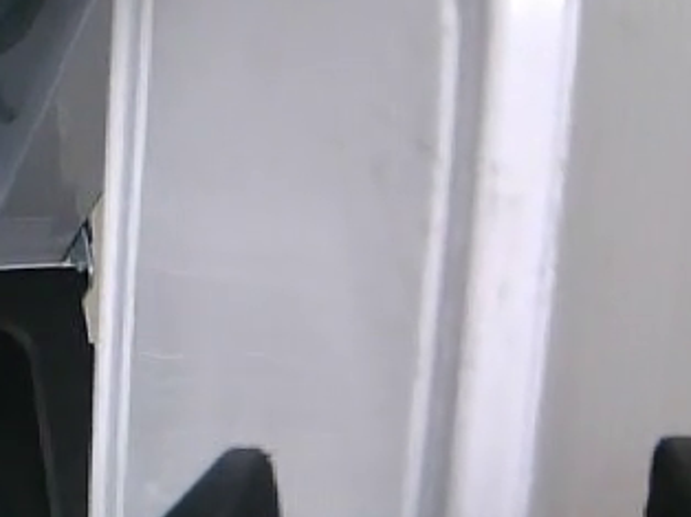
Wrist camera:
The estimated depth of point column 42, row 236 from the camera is 0.391 metres.
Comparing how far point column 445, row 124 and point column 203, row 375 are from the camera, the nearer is point column 445, row 124.
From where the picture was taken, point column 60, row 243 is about 0.397 metres away.
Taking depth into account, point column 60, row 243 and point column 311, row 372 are 0.257 metres apart.
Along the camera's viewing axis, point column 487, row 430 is 0.121 metres out.
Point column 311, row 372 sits 0.159 metres from the camera.
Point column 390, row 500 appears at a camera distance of 0.139 metres.
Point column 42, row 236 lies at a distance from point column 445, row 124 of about 0.290 metres.
